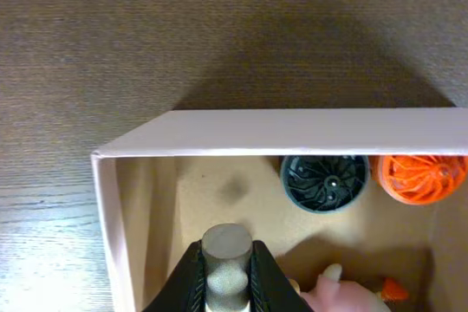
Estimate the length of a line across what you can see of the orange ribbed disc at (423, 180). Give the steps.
Real size: about 4.8 cm
Endpoints: (377, 180), (464, 180)
Apparent size = 464 - 377 = 87 px
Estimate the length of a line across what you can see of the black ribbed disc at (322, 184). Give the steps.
Real size: about 4.8 cm
Endpoints: (283, 184), (365, 184)
Apparent size = 365 - 283 = 82 px
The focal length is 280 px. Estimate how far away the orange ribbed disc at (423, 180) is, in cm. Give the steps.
Depth = focal length * real size / apparent size = 280 * 4.8 / 87 = 15.4 cm
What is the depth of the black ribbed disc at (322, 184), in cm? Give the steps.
Depth = focal length * real size / apparent size = 280 * 4.8 / 82 = 16.4 cm
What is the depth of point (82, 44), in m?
0.18
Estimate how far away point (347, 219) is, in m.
0.20
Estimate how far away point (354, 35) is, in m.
0.17
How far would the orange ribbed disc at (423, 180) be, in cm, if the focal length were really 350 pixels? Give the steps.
Depth = focal length * real size / apparent size = 350 * 4.8 / 87 = 19.3 cm
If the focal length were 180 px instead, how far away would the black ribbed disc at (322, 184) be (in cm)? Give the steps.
Depth = focal length * real size / apparent size = 180 * 4.8 / 82 = 10.5 cm
